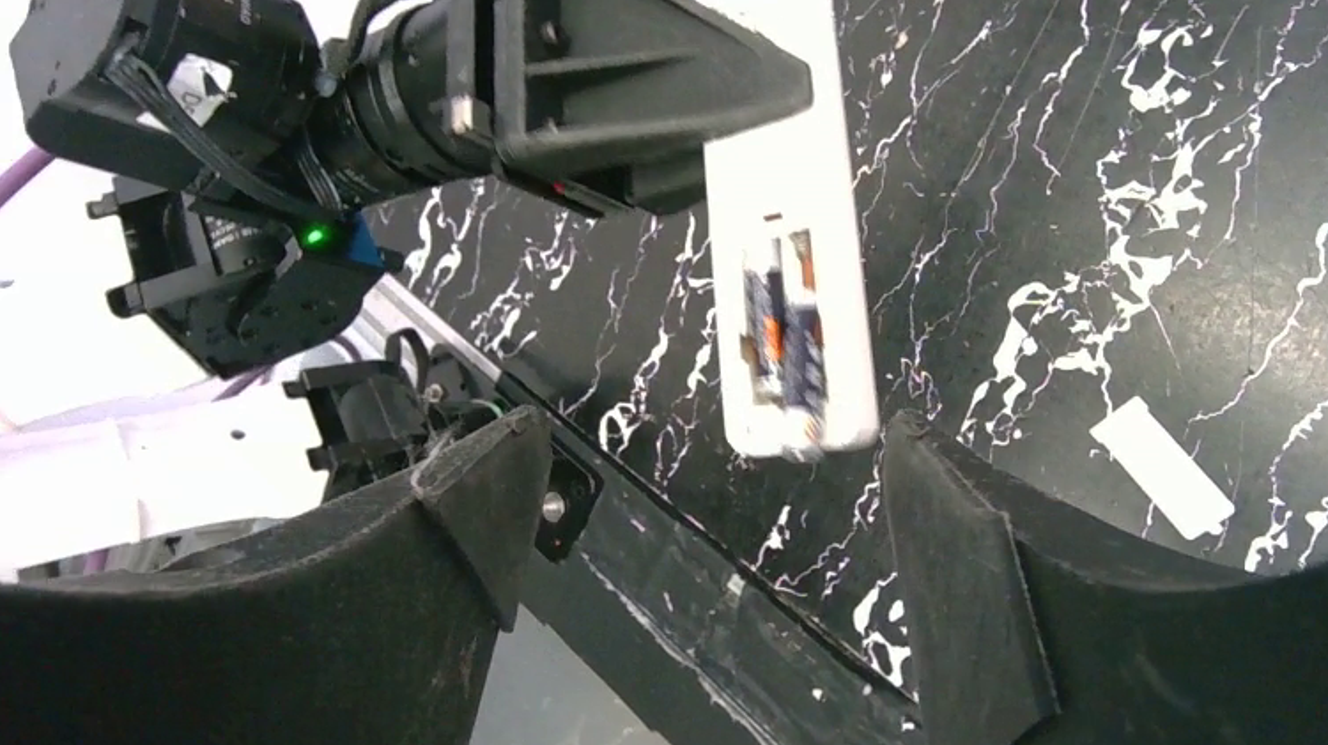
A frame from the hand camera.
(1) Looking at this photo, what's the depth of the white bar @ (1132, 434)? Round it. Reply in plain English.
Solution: Looking through the camera, the white bar @ (1132, 434) is about 35 centimetres away.
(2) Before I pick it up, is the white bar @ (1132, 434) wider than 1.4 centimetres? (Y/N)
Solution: Y
